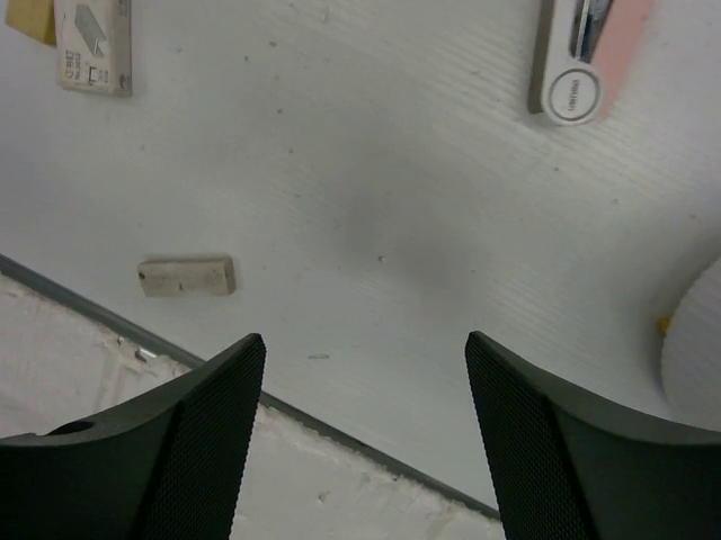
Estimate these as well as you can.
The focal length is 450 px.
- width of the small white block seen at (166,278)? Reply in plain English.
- Just about 22 mm.
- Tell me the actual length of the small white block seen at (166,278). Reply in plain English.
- Probably 56 mm.
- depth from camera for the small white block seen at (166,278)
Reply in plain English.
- It's 259 mm away.
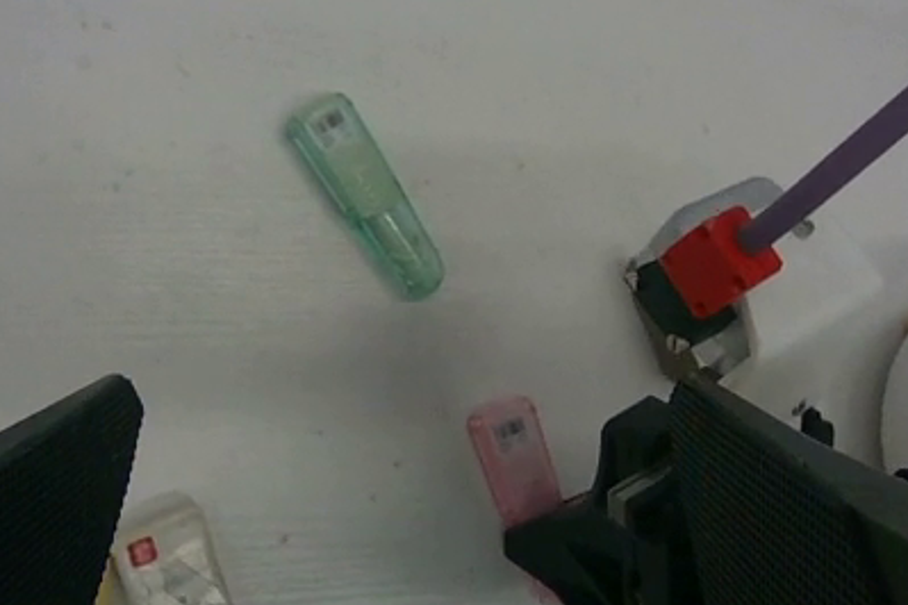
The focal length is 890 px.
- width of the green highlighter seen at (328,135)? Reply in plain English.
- Just about 24 mm.
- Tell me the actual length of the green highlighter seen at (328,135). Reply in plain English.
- Probably 83 mm.
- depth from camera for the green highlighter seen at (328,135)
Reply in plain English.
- It's 330 mm away.
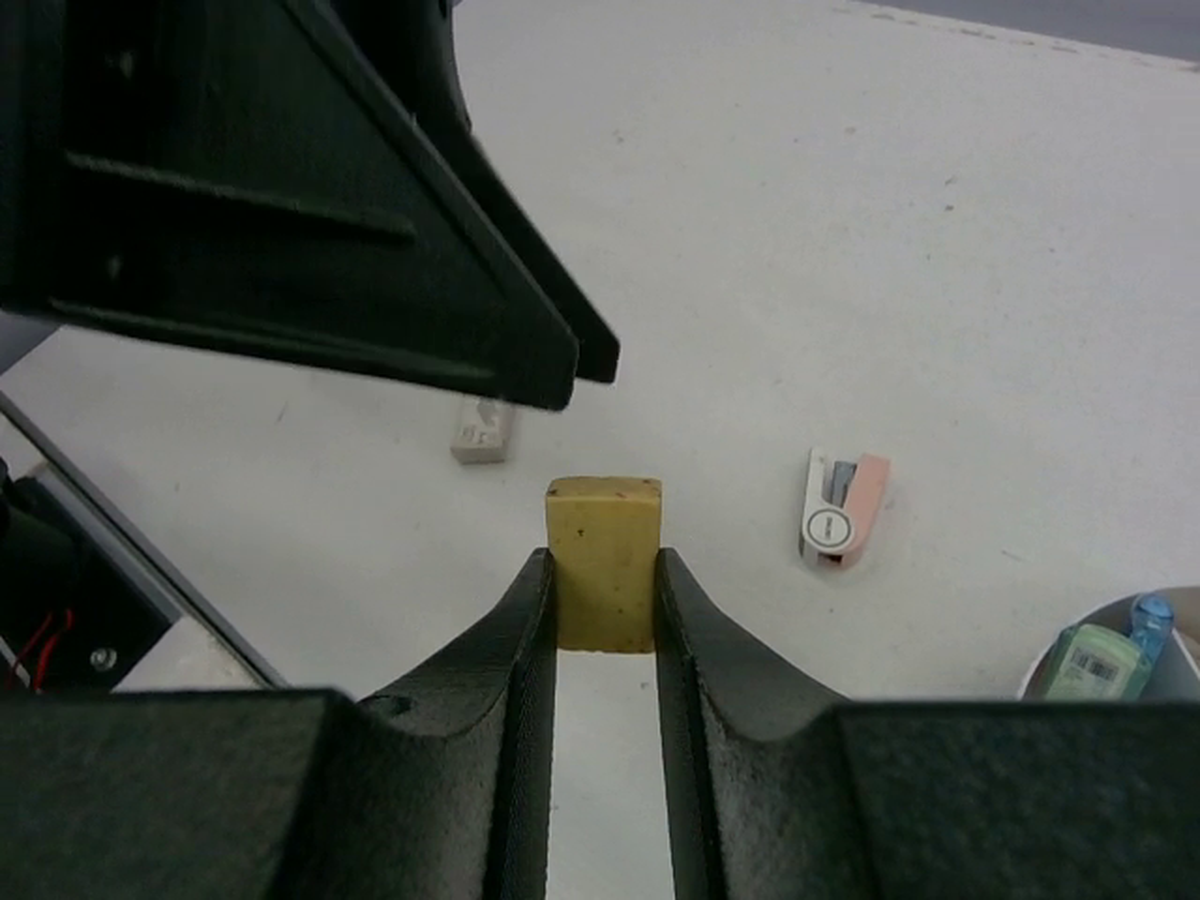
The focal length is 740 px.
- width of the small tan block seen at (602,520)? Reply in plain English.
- Just about 19 mm.
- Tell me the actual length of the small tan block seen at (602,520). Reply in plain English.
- Probably 34 mm.
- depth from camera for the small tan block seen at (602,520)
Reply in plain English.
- It's 138 mm away.
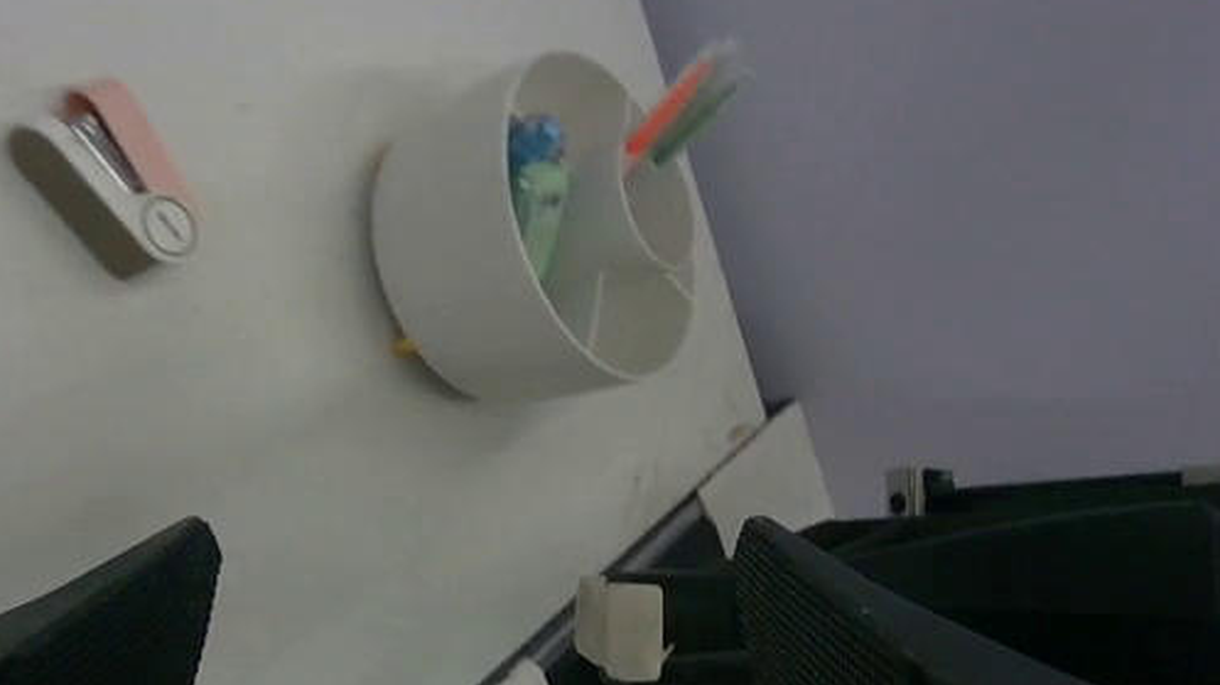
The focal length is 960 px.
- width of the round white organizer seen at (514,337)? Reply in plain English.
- Just about 144 mm.
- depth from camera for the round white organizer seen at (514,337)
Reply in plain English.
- It's 389 mm away.
